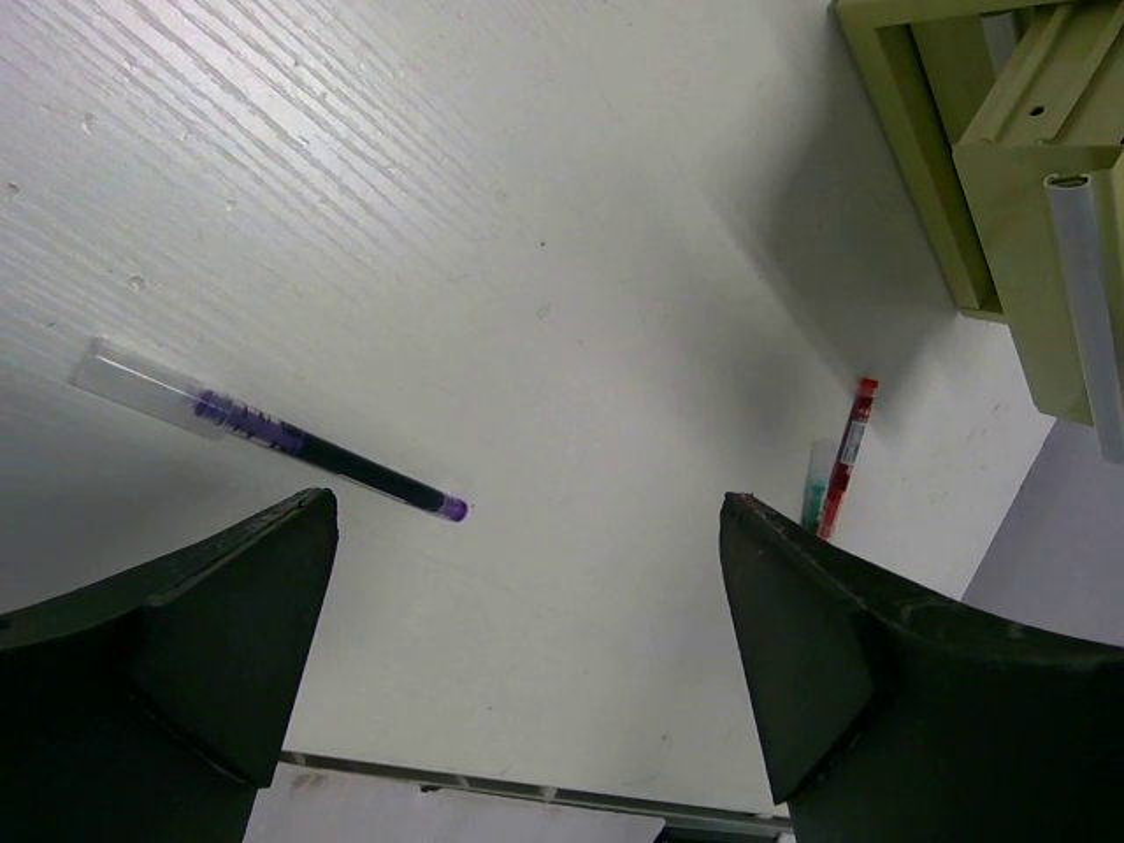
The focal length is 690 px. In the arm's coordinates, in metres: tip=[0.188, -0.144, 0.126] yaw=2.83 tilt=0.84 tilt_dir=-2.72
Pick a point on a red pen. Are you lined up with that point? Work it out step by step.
Red pen: at (864, 403)
Going straight down, the gripper lands at: (320, 383)
Offset right in the picture ≈ 0.347 m
Offset up in the picture ≈ -0.077 m
Picture right, in the arm's axes = (cos(yaw), sin(yaw)) = (cos(2.83), sin(2.83)) = (-0.952, 0.307)
Picture up, in the arm's axes = (-sin(yaw), cos(yaw)) = (-0.307, -0.952)
Move = offset right × picture right + offset up × picture up = 0.347 × (-0.952, 0.307) + (-0.077) × (-0.307, -0.952) = (-0.307, 0.180) m
Target = tip + move = (0.188, -0.144) + (-0.307, 0.180) = (-0.119, 0.036) m
Length of the move = √((-0.307)² + 0.180²) = 0.356 m
Lined up (within 0.02 m)? 0.356 ≥ 0.02, so no
